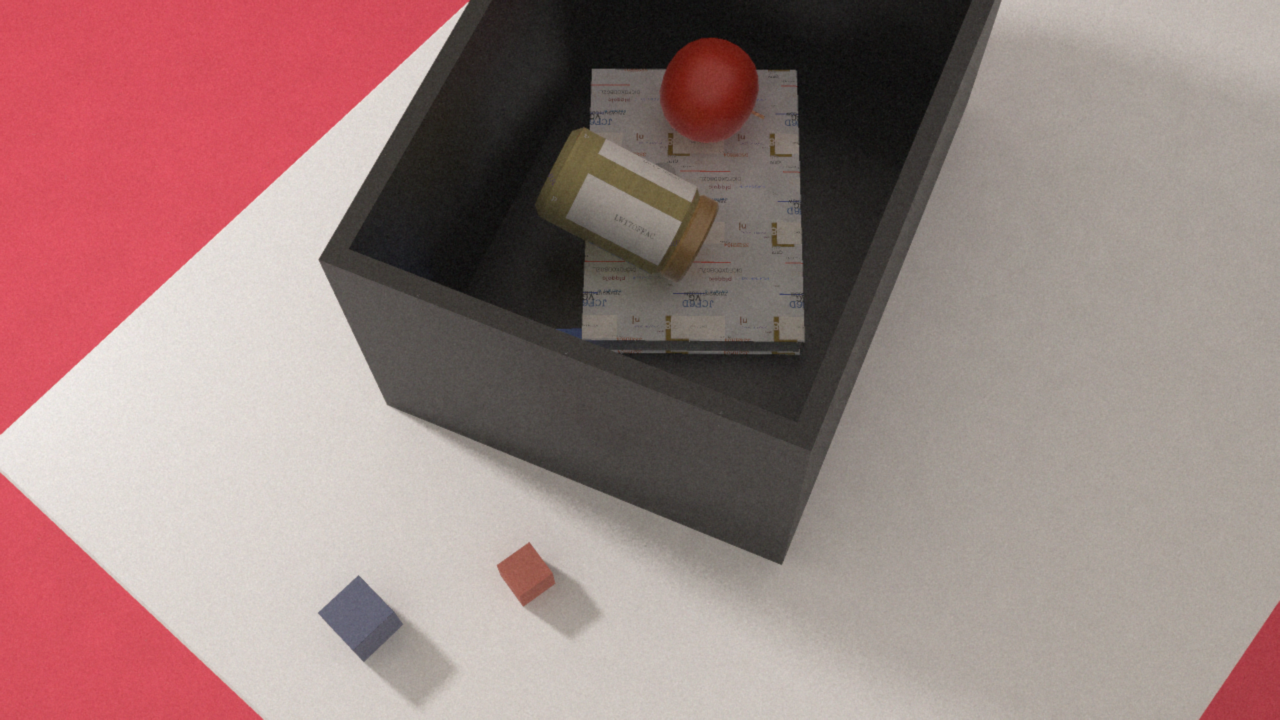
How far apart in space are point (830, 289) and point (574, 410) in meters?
0.268

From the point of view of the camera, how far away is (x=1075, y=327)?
40.97 inches

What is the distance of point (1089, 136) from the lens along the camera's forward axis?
110.6 centimetres

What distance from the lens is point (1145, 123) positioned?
1.110 m

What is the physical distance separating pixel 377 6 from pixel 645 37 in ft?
3.174

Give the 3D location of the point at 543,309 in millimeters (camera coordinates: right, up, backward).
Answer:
(-70, 37, -1051)

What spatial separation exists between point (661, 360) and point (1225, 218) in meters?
0.435

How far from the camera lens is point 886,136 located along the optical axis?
3.628 ft

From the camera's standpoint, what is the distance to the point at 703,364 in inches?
40.59

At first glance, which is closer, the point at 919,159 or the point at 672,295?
the point at 919,159

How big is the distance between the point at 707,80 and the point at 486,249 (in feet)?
0.672

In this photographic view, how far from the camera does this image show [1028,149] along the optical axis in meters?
1.102

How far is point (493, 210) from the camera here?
1.051 metres

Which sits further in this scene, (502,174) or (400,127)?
(502,174)

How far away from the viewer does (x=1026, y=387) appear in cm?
102.2

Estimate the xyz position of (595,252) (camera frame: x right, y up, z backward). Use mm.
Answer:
(-32, 78, -1043)

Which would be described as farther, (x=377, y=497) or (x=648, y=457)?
(x=377, y=497)
